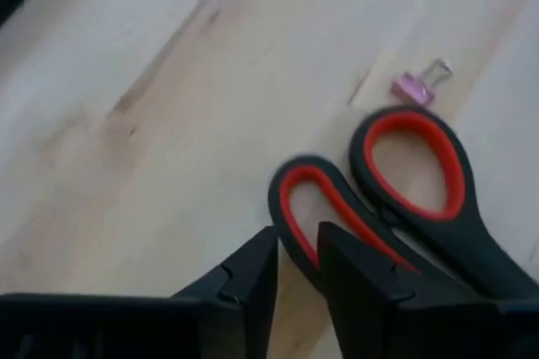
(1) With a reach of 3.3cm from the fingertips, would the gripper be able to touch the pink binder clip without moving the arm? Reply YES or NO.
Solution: NO
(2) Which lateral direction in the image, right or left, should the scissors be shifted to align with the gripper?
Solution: left
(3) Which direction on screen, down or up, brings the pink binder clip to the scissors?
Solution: down
